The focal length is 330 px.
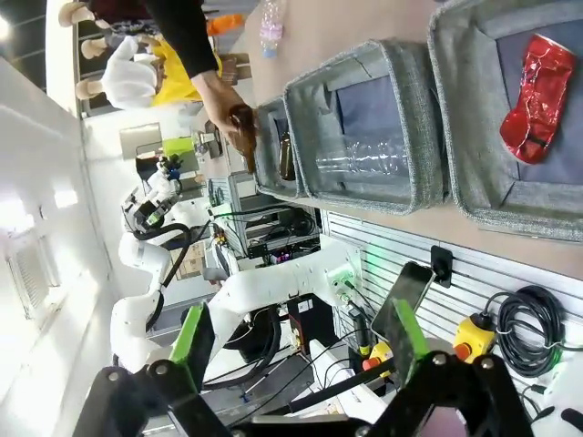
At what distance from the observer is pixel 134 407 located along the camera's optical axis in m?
0.086

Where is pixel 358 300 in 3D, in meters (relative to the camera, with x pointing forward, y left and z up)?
(0.967, -0.200, -0.230)

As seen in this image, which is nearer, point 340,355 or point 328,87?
point 328,87

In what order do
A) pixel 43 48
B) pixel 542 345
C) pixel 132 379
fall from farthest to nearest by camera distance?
1. pixel 43 48
2. pixel 542 345
3. pixel 132 379

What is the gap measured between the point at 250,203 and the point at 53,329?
200.4 centimetres

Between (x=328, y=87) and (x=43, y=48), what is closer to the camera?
(x=328, y=87)

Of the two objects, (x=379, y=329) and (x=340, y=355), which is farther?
(x=340, y=355)

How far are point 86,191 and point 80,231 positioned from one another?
3.169 ft

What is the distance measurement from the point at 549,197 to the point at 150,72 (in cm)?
229.0

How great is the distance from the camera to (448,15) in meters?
0.256

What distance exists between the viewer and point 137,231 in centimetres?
94.2

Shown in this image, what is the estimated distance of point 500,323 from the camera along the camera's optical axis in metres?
0.495

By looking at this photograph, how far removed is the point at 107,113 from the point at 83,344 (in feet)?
13.014

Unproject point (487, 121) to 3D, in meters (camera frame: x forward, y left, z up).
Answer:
(0.317, -0.221, 0.116)

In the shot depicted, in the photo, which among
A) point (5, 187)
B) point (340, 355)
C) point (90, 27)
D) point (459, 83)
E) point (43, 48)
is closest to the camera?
point (459, 83)

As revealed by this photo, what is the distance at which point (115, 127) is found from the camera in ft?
15.836

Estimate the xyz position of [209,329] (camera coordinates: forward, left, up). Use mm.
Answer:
(131, 35, -44)

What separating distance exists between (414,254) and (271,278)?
0.369 metres

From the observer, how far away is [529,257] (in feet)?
1.045

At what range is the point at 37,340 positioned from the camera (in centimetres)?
188.5

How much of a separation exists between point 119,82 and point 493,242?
2308mm

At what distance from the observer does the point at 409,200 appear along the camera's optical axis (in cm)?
42.1

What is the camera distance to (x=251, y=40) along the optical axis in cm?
92.0
